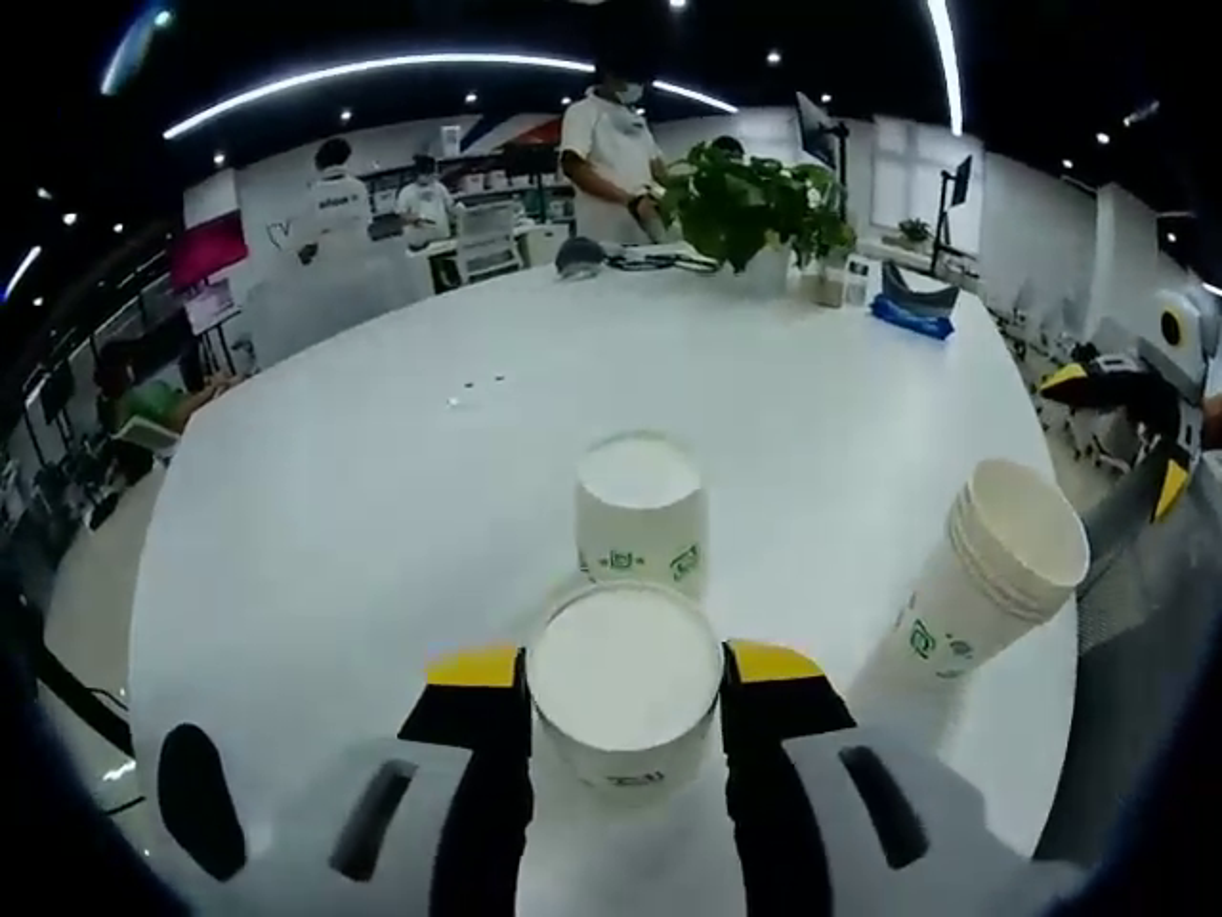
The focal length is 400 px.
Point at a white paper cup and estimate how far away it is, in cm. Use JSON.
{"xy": [642, 516], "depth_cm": 14.8}
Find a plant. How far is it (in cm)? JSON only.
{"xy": [736, 205], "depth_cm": 56.8}
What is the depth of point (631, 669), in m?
0.095
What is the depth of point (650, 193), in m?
1.218
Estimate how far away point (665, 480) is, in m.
0.159
